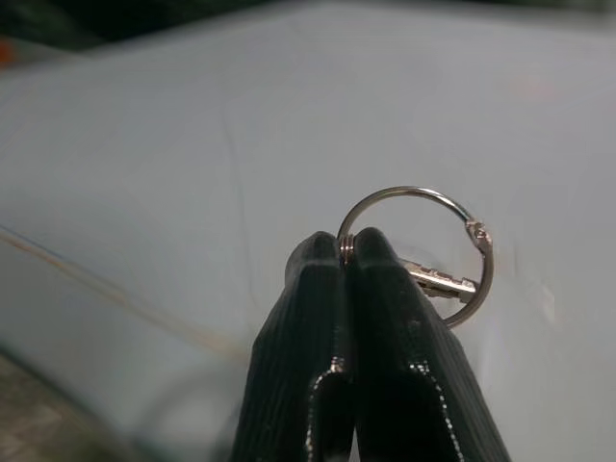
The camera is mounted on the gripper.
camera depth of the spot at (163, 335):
12 centimeters.
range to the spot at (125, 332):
12 centimeters.
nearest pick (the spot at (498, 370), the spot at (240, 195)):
The spot at (498, 370).
